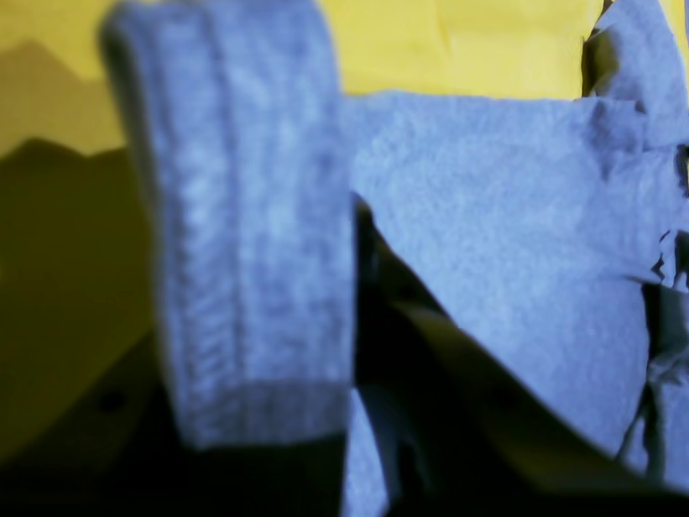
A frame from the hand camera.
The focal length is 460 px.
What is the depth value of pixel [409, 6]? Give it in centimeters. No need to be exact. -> ~21 centimeters
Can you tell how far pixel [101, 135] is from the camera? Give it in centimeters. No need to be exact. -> ~12 centimeters
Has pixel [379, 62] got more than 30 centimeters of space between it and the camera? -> Nope
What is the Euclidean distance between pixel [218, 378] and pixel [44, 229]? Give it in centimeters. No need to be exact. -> ~8 centimeters
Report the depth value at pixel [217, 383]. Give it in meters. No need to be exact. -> ~0.06 meters
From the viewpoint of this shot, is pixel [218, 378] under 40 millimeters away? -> Nope
